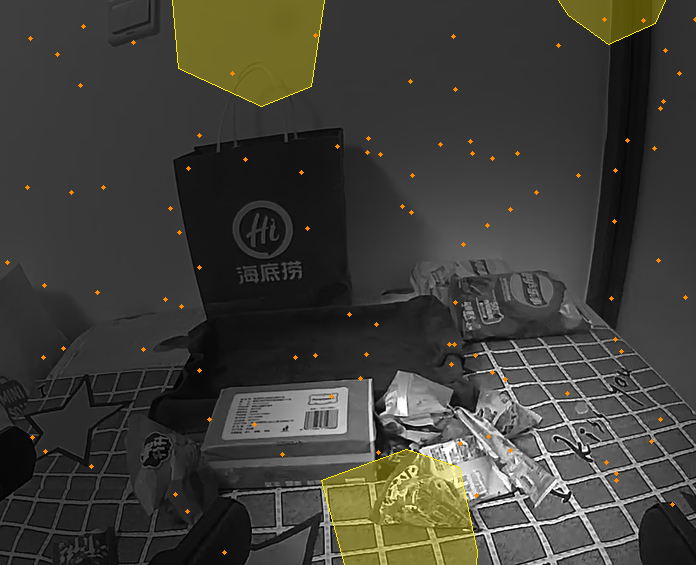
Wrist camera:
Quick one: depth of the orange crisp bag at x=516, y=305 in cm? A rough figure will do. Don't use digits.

fifty-nine centimetres

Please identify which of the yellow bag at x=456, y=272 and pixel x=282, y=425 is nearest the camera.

pixel x=282, y=425

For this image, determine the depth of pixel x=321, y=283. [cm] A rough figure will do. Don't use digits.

sixty-six centimetres

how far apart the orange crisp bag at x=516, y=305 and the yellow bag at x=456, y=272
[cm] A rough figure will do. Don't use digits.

twelve centimetres

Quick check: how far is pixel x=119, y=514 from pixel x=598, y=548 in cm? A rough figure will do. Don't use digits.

forty-four centimetres

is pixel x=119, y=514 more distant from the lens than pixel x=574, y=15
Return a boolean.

false

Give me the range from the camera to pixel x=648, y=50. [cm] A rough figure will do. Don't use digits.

fifty-eight centimetres

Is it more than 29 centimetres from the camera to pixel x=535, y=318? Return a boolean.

true

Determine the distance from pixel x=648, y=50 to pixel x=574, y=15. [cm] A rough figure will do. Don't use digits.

fourteen centimetres

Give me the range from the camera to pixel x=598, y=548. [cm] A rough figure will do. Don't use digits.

twenty-seven centimetres

